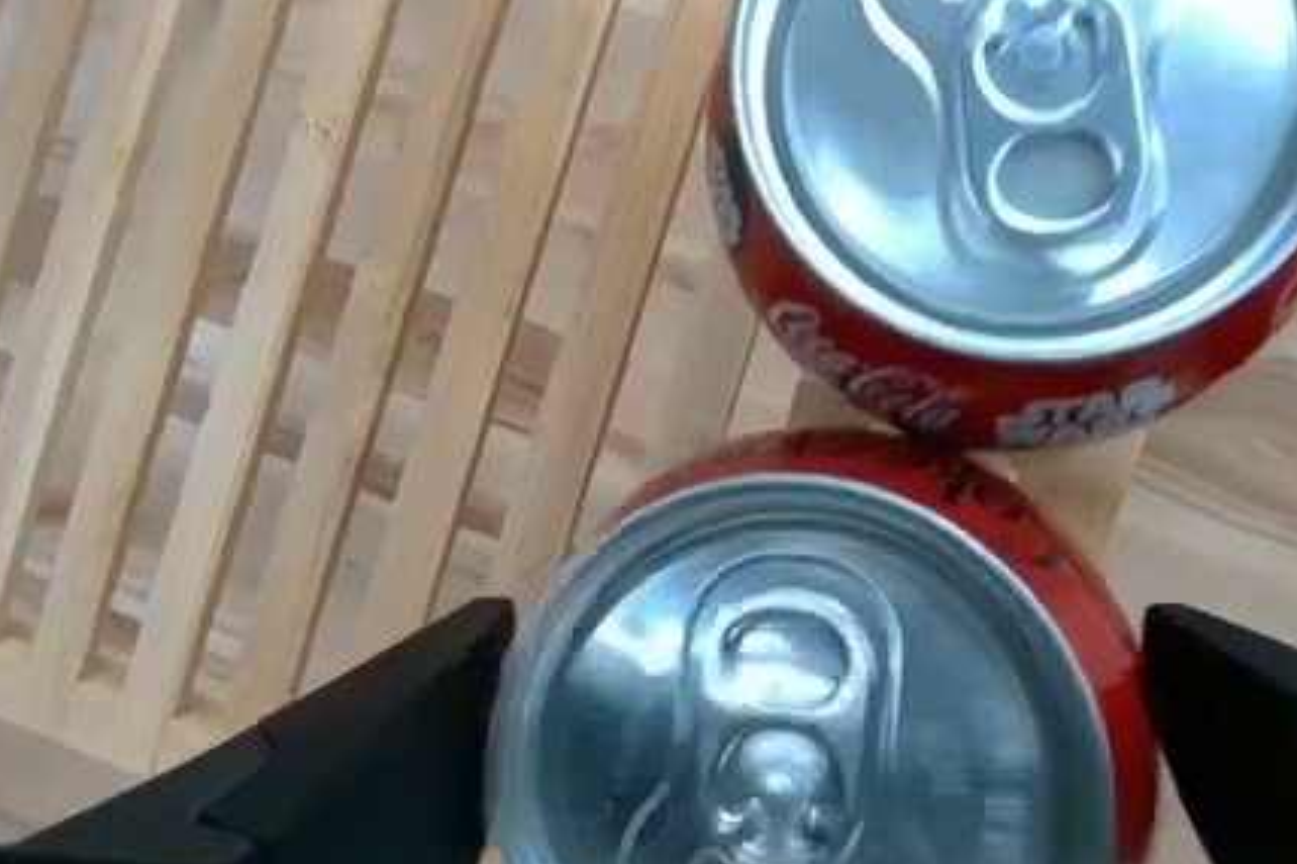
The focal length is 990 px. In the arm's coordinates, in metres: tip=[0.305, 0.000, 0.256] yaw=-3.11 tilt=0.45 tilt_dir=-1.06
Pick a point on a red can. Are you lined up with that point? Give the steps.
Red can: pixel (804, 744)
Spot straight below the gripper: (856, 636)
Error right in the image ~ -0.001 m
Error up in the image ~ -0.007 m
Image right, in the arm's axes = (cos(yaw), sin(yaw)) = (cos(-3.11), sin(-3.11)) = (-1.000, -0.032)
Image up, in the arm's axes = (-sin(yaw), cos(yaw)) = (0.032, -1.000)
Move = error right * image right + error up * image up = -0.001 * (-1.000, -0.032) + (-0.007) * (0.032, -1.000) = (0.001, 0.007) m
Goal = tip + move = (0.305, 0.000) + (0.001, 0.007) = (0.306, 0.007) m
Distance to move = sqrt(0.001**2 + 0.007**2) = 0.007 m
Lined up (within 0.02 m)? 0.007 < 0.02, so yes
